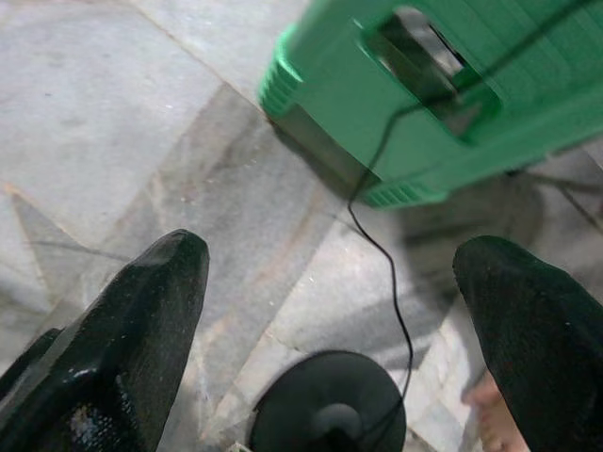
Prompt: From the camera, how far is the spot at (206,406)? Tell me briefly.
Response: From where the picture was taken, the spot at (206,406) is about 66.7 cm away.

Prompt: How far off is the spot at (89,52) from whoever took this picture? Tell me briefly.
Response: The estimated depth of the spot at (89,52) from the camera is 64.1 cm.

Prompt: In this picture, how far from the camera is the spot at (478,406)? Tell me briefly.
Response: The spot at (478,406) has a depth from the camera of 82.8 cm.

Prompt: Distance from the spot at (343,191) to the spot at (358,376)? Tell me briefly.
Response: distance from the spot at (358,376) to the spot at (343,191) is roughly 35.5 cm

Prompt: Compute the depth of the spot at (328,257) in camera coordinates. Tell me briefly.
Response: The range from the camera to the spot at (328,257) is 73.2 cm.

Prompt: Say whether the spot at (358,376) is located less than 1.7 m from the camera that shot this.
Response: yes

